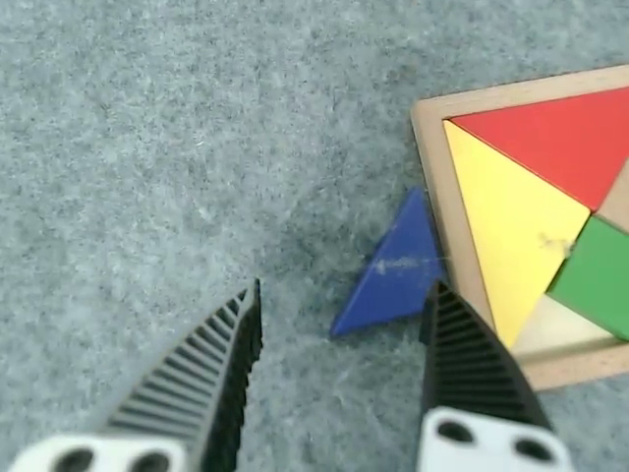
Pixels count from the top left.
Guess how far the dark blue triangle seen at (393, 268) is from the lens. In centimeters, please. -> 17.1
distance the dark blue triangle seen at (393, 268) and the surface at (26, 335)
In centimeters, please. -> 14.7
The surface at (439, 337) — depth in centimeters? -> 10.3
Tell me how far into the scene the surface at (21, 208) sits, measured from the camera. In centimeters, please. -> 18.3
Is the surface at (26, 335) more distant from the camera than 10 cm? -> yes
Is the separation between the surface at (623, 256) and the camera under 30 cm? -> yes
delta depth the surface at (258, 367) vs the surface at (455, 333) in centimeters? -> 7.0
